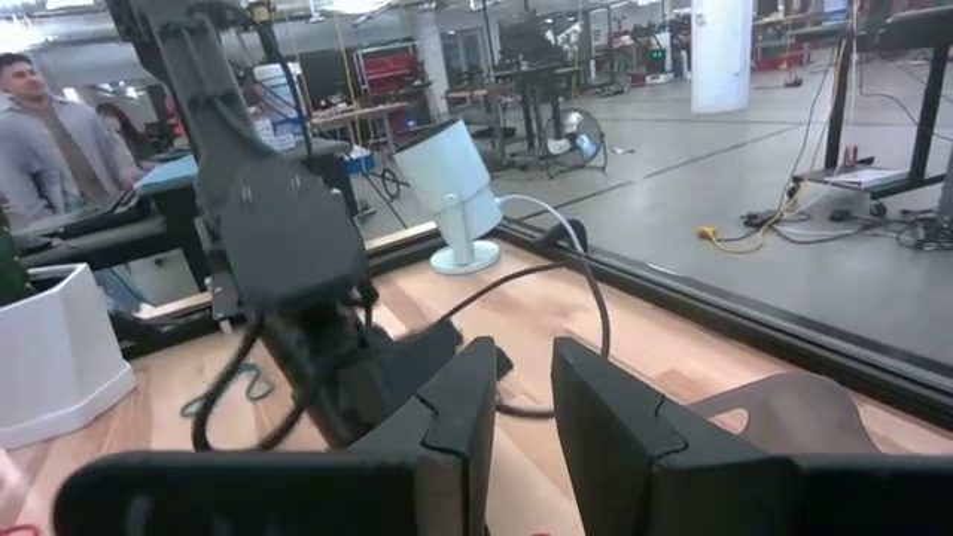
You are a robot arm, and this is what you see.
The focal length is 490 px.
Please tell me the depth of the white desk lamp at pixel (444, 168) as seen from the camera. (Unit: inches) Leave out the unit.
24.6
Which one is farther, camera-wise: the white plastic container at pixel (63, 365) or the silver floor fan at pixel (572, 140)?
silver floor fan
